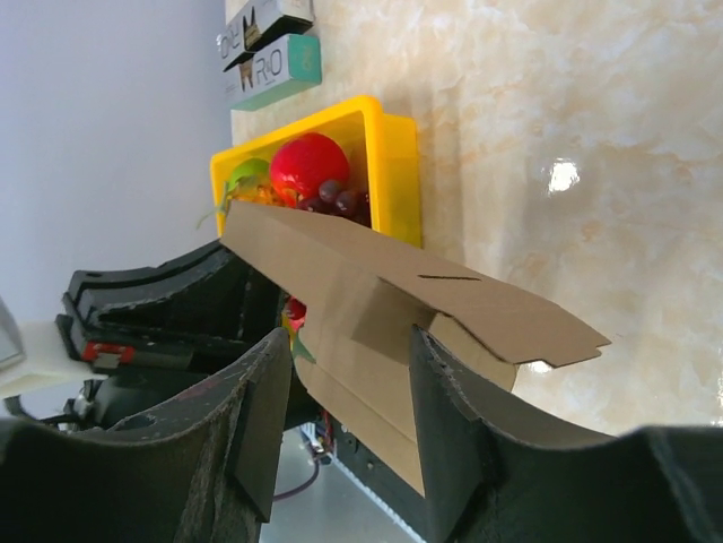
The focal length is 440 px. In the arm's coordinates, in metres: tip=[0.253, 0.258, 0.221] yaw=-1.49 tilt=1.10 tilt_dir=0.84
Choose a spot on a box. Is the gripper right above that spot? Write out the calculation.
Box: at (285, 68)
Where the gripper would land: (381, 328)
Gap right in the picture ≈ -0.335 m
Gap up in the picture ≈ 0.182 m
Picture right, in the arm's axes = (cos(yaw), sin(yaw)) = (cos(-1.49), sin(-1.49)) = (0.081, -0.997)
Picture up, in the arm's axes = (-sin(yaw), cos(yaw)) = (0.997, 0.081)
Move = gap right × picture right + gap up × picture up = -0.335 × (0.081, -0.997) + 0.182 × (0.997, 0.081) = (0.154, 0.349) m
Target = tip + move = (0.253, 0.258) + (0.154, 0.349) = (0.407, 0.607) m
Distance to move = √(0.154² + 0.349²) = 0.381 m
Lined up (within 0.02 m)? 0.381 ≥ 0.02, so no
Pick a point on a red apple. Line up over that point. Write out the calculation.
Red apple: at (312, 158)
Where the gripper would land: (381, 328)
Gap right in the picture ≈ -0.249 m
Gap up in the picture ≈ 0.080 m
Picture right, in the arm's axes = (cos(yaw), sin(yaw)) = (cos(-1.49), sin(-1.49)) = (0.081, -0.997)
Picture up, in the arm's axes = (-sin(yaw), cos(yaw)) = (0.997, 0.081)
Move = gap right × picture right + gap up × picture up = -0.249 × (0.081, -0.997) + 0.080 × (0.997, 0.081) = (0.060, 0.255) m
Target = tip + move = (0.253, 0.258) + (0.060, 0.255) = (0.313, 0.513) m
Distance to move = √(0.060² + 0.255²) = 0.262 m
Already lined up (within 0.02 m)? 0.262 ≥ 0.02, so no
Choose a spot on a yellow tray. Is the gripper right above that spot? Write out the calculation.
Yellow tray: at (377, 140)
Where the gripper would land: (381, 328)
Gap right in the picture ≈ -0.163 m
Gap up in the picture ≈ 0.089 m
Picture right, in the arm's axes = (cos(yaw), sin(yaw)) = (cos(-1.49), sin(-1.49)) = (0.081, -0.997)
Picture up, in the arm's axes = (-sin(yaw), cos(yaw)) = (0.997, 0.081)
Move = gap right × picture right + gap up × picture up = -0.163 × (0.081, -0.997) + 0.089 × (0.997, 0.081) = (0.076, 0.170) m
Target = tip + move = (0.253, 0.258) + (0.076, 0.170) = (0.329, 0.428) m
Distance to move = √(0.076² + 0.170²) = 0.186 m
Lined up (within 0.02 m)? 0.186 ≥ 0.02, so no
